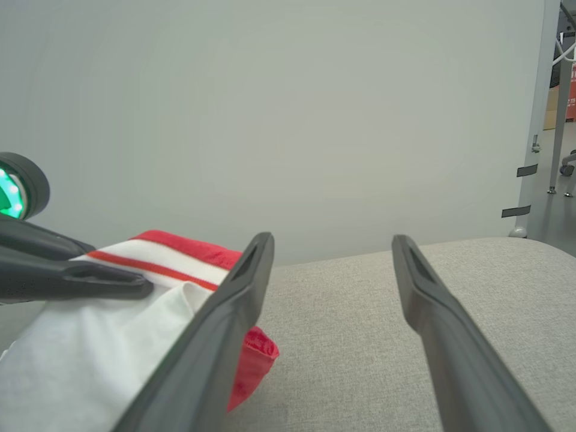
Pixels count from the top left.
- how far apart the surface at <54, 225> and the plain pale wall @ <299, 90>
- 61.7 centimeters
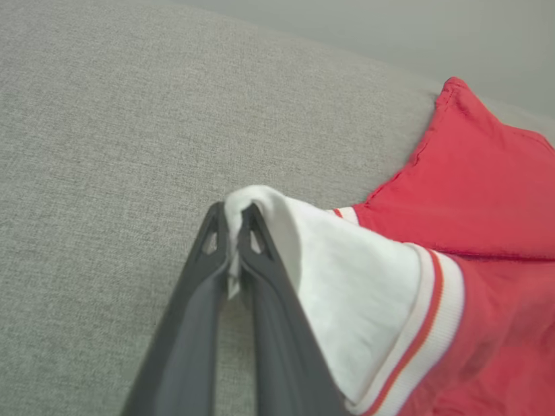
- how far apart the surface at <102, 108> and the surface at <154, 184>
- 6.9 centimeters
